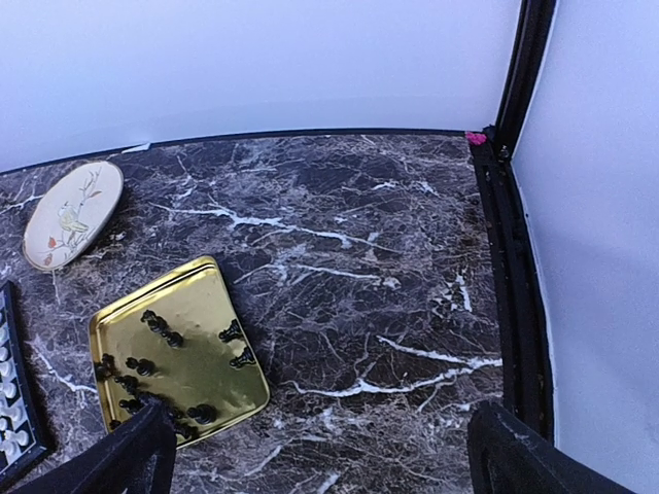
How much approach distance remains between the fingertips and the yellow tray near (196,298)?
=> 23.2 centimetres forward.
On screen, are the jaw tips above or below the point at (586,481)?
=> In the photo, the jaw tips are above the point at (586,481).
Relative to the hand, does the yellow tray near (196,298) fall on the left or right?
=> It's left for the yellow tray near (196,298).
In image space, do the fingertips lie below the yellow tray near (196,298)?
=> Yes.
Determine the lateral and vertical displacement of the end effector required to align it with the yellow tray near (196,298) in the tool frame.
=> The gripper should go 13.1 centimetres left and 11.3 centimetres down.
